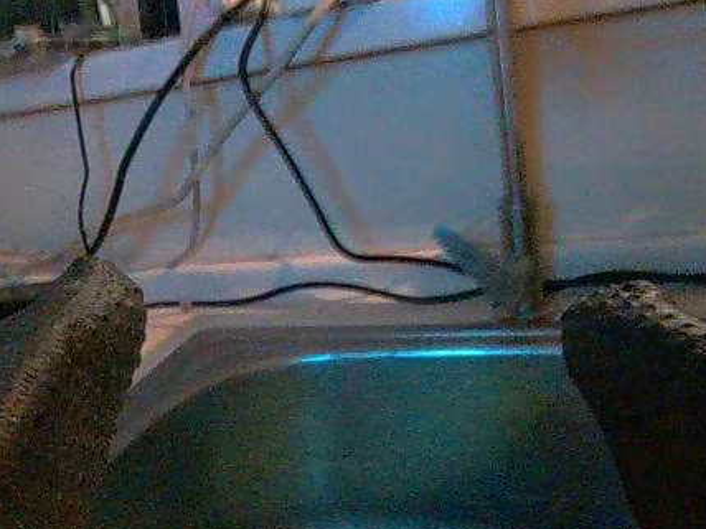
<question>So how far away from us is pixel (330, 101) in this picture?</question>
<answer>504 millimeters</answer>
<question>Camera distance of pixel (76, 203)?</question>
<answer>606 millimeters</answer>
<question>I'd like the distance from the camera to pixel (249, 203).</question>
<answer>562 millimeters</answer>
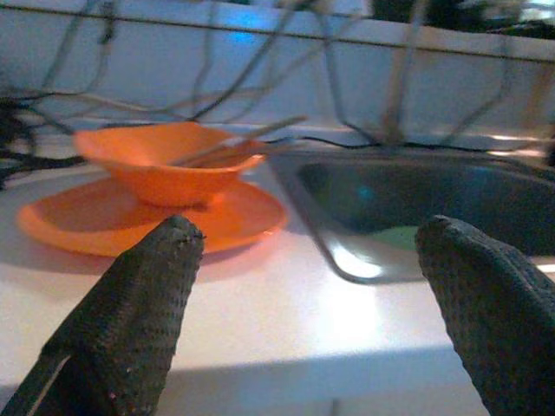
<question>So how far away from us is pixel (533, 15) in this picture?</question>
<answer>688 millimeters</answer>
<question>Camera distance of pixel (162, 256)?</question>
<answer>77 millimeters</answer>
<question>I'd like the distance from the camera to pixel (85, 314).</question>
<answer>60 millimeters</answer>
